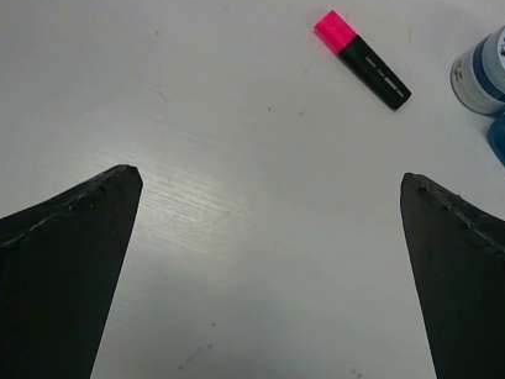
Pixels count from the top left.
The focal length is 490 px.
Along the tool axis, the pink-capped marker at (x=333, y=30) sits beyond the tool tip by 10.0 inches.
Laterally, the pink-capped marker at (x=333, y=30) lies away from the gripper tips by 1.8 inches to the right.
